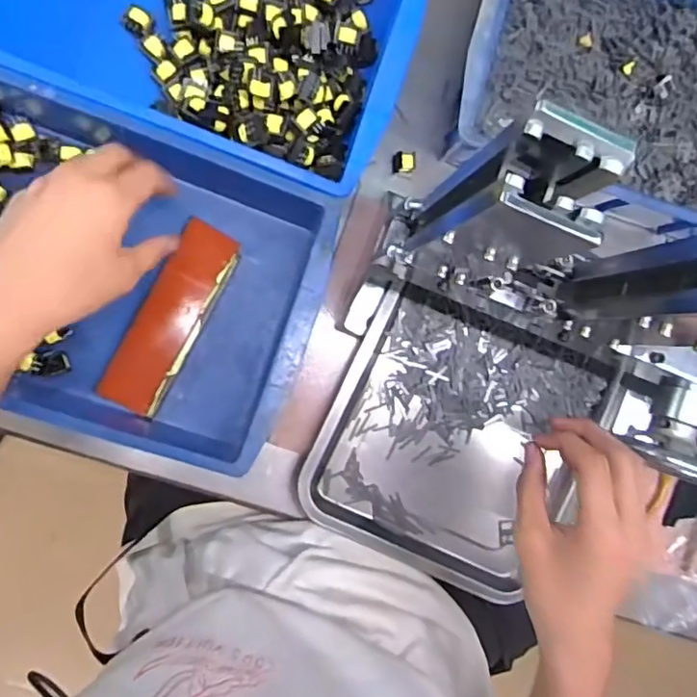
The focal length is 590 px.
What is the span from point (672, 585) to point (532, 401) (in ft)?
0.752

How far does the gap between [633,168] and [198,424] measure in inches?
18.52

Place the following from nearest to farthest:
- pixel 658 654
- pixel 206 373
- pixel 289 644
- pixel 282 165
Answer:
pixel 289 644
pixel 282 165
pixel 206 373
pixel 658 654

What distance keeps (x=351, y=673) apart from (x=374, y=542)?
163 millimetres

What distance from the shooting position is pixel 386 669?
411 mm

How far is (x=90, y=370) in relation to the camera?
516mm

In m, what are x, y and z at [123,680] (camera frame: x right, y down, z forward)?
(-0.121, 0.179, 0.315)

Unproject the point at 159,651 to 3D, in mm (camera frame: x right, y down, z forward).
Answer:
(-111, 178, 344)

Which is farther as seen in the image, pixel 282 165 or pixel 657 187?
pixel 657 187

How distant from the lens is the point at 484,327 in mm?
567

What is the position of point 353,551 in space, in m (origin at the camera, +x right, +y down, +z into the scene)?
(0.005, 0.187, 0.540)

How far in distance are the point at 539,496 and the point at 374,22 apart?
0.454 meters

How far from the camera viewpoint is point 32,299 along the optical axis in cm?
33.7

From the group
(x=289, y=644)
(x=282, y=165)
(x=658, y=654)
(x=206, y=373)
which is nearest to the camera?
(x=289, y=644)

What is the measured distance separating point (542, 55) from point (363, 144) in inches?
8.42

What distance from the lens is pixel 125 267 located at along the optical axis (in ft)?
1.239

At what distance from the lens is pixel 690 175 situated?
56.4 centimetres

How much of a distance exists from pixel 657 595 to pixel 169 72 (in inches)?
26.84

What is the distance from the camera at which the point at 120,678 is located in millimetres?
316

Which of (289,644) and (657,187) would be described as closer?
(289,644)

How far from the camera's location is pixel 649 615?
595mm

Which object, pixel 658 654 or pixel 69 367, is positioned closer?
pixel 69 367

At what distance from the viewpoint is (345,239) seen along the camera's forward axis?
0.564 meters
